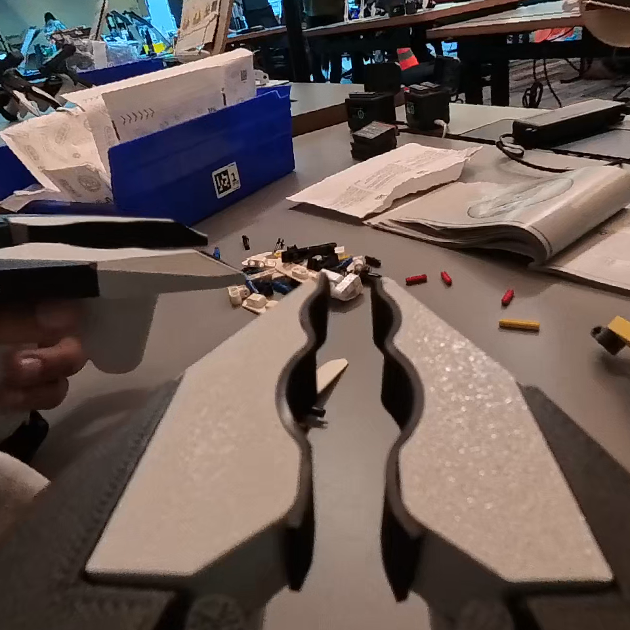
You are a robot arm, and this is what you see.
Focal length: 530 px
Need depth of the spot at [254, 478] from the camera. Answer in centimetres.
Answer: 8
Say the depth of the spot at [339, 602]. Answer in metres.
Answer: 0.19
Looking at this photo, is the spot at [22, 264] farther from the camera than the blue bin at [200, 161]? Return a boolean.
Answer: False
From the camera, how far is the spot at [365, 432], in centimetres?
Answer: 26
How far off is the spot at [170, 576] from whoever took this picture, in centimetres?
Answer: 6
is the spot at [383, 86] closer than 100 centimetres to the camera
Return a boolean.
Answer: True
